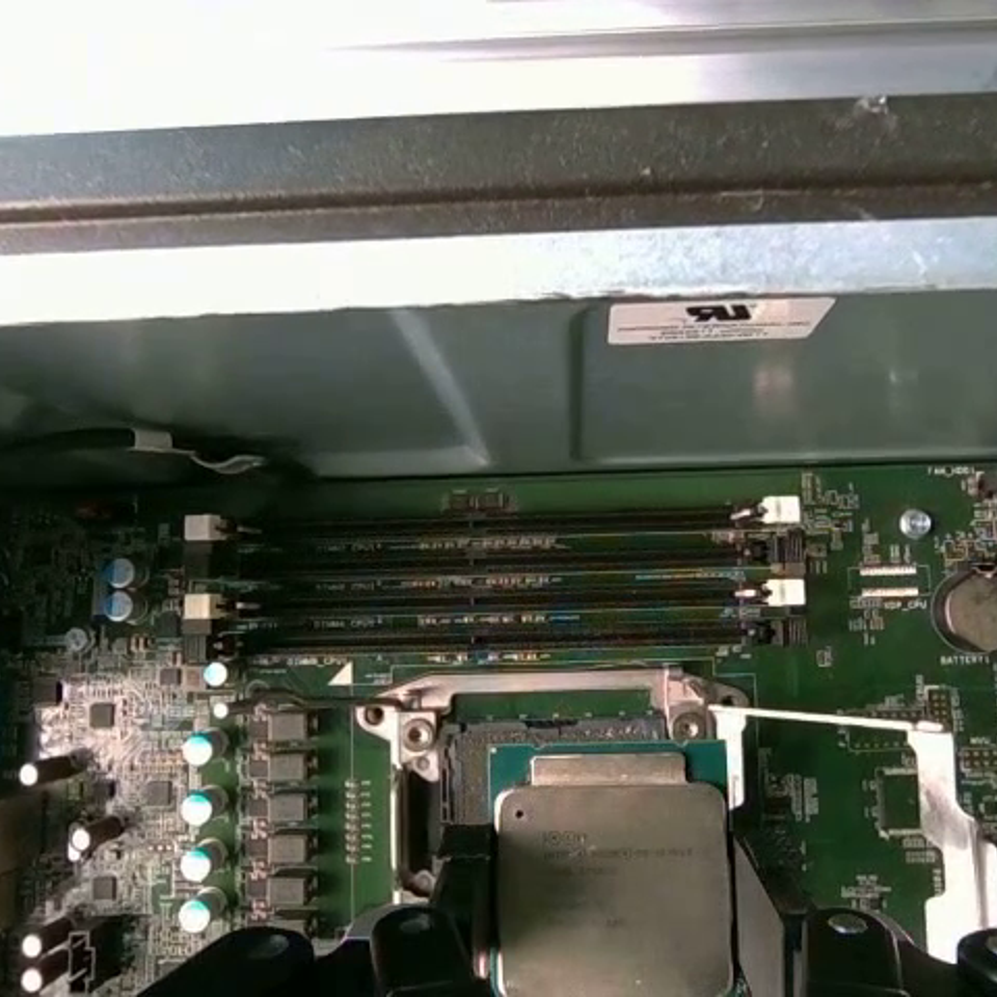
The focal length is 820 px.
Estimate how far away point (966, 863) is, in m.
0.159
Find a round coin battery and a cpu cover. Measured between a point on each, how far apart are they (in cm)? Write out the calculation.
Round coin battery: pixel (975, 605), depth ~ 21.1 cm
Cpu cover: pixel (950, 811), depth ~ 16.4 cm
Difference in the image plane ~ 4.6 cm
Depth difference = 21.1 - 16.4 = 4.7 cm
Total distance = sqrt(difference in the image plane**2 + depth difference**2) = sqrt(4.6**2 + 4.7**2) = 6.6 cm
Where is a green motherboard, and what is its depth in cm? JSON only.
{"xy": [885, 543], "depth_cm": 22.0}
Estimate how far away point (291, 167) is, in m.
0.077
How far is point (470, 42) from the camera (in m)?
0.259
